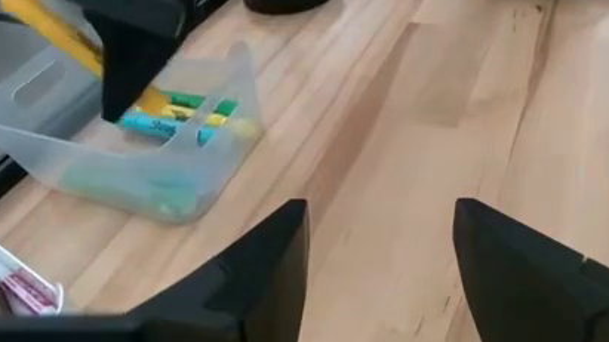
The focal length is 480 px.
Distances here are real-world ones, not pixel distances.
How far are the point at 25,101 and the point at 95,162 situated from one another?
14.3 centimetres

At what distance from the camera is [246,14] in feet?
1.942

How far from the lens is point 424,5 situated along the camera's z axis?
20.91 inches

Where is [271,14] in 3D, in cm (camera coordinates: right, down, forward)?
(-3.9, -19.2, 58.1)

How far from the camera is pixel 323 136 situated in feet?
1.351

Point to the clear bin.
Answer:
[117, 144]

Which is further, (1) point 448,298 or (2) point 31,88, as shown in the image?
(2) point 31,88

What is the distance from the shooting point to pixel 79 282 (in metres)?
0.355

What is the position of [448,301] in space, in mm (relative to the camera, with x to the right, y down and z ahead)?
(87, 79, 289)

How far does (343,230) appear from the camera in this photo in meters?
0.341

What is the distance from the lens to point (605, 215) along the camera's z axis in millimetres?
306

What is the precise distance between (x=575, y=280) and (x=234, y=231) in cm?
30.8

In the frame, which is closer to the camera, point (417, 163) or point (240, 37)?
point (417, 163)

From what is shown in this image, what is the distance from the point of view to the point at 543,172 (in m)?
0.340

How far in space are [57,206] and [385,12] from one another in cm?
38.5

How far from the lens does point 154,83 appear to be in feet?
1.580

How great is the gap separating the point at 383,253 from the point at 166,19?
19.6cm

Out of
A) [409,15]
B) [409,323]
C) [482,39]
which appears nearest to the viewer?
[409,323]
